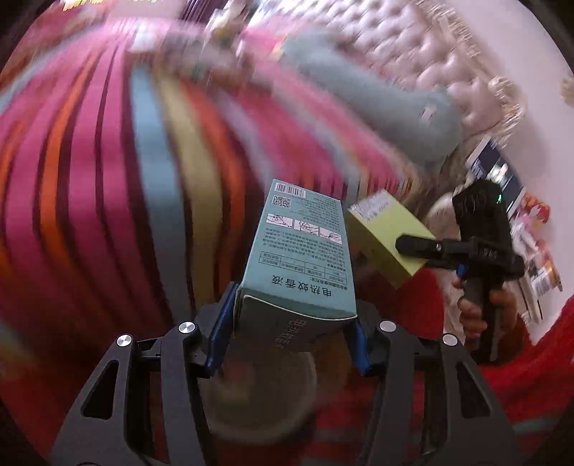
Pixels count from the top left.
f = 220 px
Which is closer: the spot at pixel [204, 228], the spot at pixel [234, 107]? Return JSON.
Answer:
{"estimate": "spot at pixel [204, 228]"}
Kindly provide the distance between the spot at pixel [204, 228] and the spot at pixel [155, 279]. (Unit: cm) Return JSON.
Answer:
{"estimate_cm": 6.9}
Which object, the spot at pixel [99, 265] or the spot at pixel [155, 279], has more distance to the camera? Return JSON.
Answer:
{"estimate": "spot at pixel [155, 279]"}
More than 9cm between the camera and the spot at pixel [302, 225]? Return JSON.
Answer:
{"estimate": true}
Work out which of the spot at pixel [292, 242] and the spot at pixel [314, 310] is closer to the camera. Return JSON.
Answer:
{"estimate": "spot at pixel [314, 310]"}
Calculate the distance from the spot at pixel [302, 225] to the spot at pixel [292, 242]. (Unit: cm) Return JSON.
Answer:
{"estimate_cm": 1.5}
